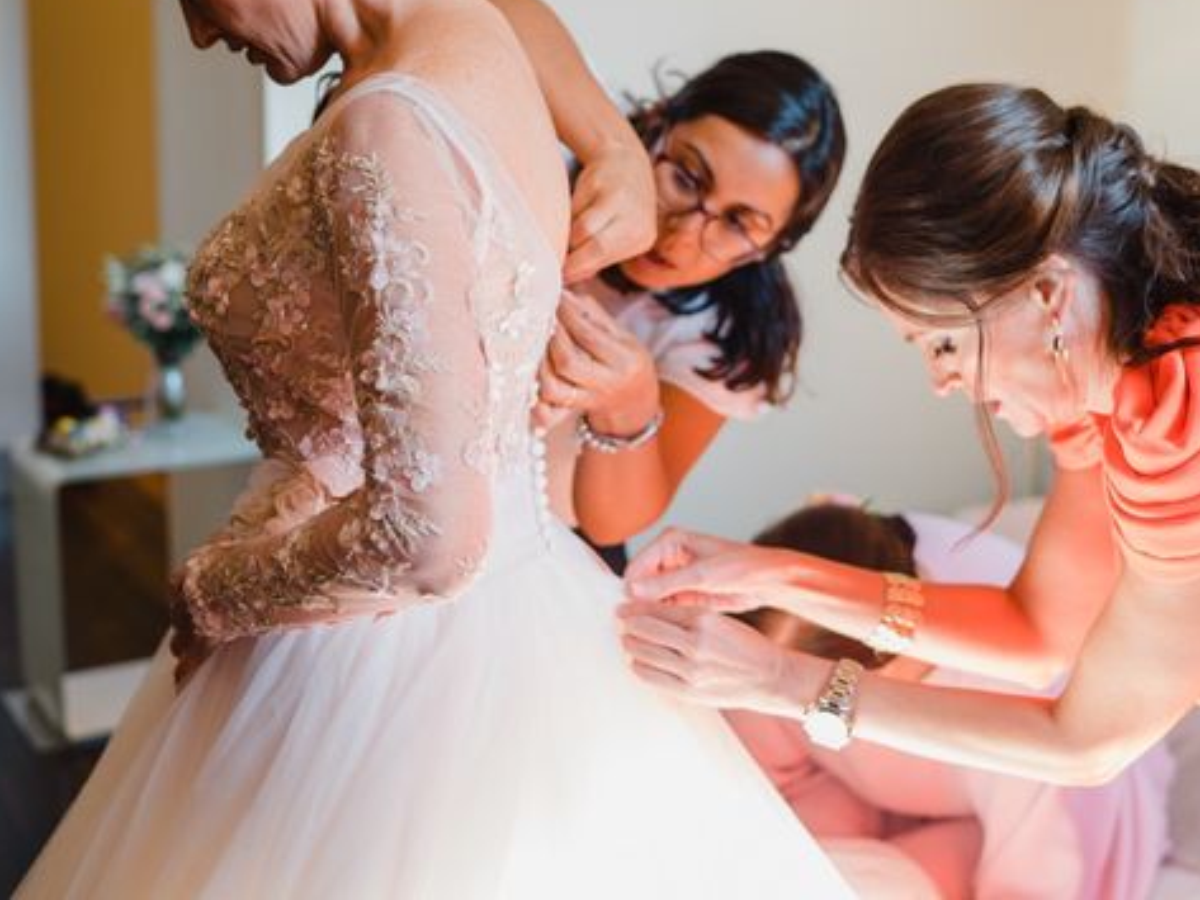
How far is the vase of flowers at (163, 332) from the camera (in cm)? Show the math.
Opposite edges: (141, 248), (169, 420)
Actual size: about 35.2 cm
Size in the image = sqrt((169 - 141)^2 + (420 - 248)^2) = 174 px
Focal length: about 1610 px
Distance = focal length * actual size / size in the image = 1610 * 35.2 / 174 = 325.7 cm
